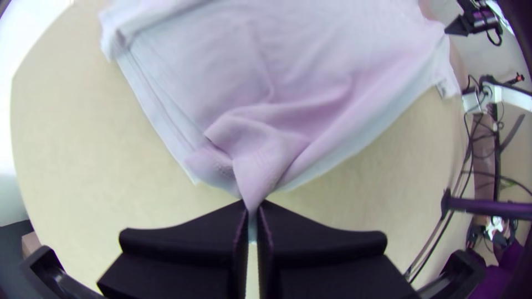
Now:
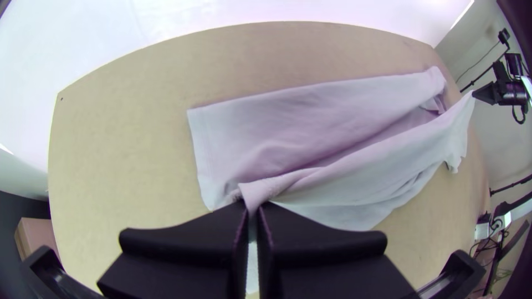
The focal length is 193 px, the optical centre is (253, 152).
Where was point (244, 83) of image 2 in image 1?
out of view
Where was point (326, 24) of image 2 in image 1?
out of view
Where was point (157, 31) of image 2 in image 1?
out of view
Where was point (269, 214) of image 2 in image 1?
on the gripper
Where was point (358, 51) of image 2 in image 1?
out of view
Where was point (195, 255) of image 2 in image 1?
on the gripper
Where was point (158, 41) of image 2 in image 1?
out of view
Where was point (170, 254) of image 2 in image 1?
on the gripper
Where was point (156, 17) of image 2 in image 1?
out of view
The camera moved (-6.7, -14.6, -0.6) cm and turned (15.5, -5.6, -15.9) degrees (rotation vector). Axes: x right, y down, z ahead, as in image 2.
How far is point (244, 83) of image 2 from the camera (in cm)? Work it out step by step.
Same point in image 1: out of view, so can't triangulate
Depth by eye ≈ 24.6 cm
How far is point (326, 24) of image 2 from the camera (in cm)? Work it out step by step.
Same point in image 1: out of view, so can't triangulate
Depth by eye ≈ 31.8 cm
